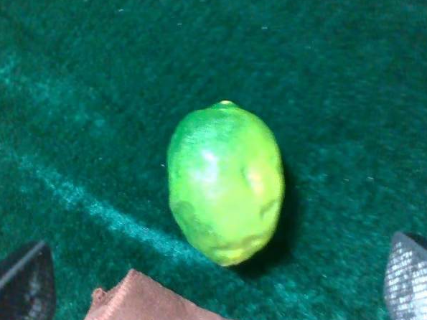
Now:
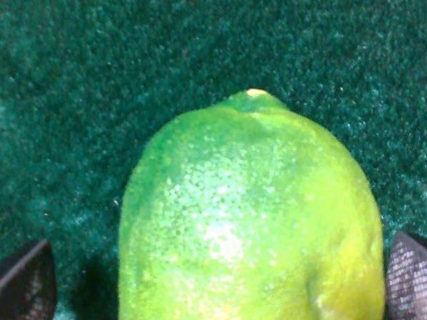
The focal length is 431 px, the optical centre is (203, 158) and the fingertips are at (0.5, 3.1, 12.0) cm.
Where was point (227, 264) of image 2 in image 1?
[210, 161]
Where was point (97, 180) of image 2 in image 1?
[152, 154]
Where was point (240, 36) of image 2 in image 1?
[221, 77]
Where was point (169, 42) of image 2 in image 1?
[185, 82]
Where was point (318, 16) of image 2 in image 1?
[259, 65]
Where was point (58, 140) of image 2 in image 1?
[132, 135]
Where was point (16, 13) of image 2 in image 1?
[107, 73]
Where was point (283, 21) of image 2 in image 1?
[242, 68]
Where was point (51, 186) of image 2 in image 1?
[129, 159]
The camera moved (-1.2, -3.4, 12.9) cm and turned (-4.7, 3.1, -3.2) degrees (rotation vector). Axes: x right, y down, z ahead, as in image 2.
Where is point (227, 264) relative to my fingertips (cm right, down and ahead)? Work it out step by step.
Same point in image 1: (210, 161)
Lens distortion: small
Corrected for the turn = (210, 161) rotated by (4.7, -3.1, 3.2) degrees = (187, 125)
Shift in y = 125 - 264 = -139 px
Pixels from centre = 125 - 158 = -33 px
Depth = (focal length * move down - pixels from centre * move ahead) / shift = (431 * (-3.4) - (-33) * 12.9) / (-139) = (-1465.4 - (-425.7)) / (-139) = -1039.7 / (-139) = 7.5 cm
Right of the camera = (x - centre x) * depth / focal length = (227 - 203) * 7.5 / 431 = 0.4 cm
Down from the camera = (y - centre y) * depth / focal length = (264 - 158) * 7.5 / 431 = 1.8 cm
From the fingertips = (right, down, depth) - fingertips = (0.4, 1.8, 7.5) - (0.5, 3.1, 12.0) = (-0.1, -1.3, -4.5) cm
If I closed now, would that point be between the fingertips? no
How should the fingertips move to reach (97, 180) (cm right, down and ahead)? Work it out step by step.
Same point in image 1: (152, 154)
Lens distortion: small
Corrected for the turn = (152, 154) rotated by (4.7, -3.1, 3.2) degrees = (129, 115)
Shift in y = 115 - 180 = -65 px
Pixels from centre = 115 - 158 = -43 px
Depth = (focal length * move down - pixels from centre * move ahead) / shift = (431 * (-3.4) - (-43) * 12.9) / (-65) = (-1465.4 - (-554.7)) / (-65) = -910.7 / (-65) = 14.0 cm
Right of the camera = (x - centre x) * depth / focal length = (97 - 203) * 14.0 / 431 = -3.4 cm
Down from the camera = (y - centre y) * depth / focal length = (180 - 158) * 14.0 / 431 = 0.7 cm
From the fingertips = (right, down, depth) - fingertips = (-3.4, 0.7, 14.0) - (0.5, 3.1, 12.0) = (-3.9, -2.4, 2.0) cm
If I closed now, would that point be between the fingertips? no
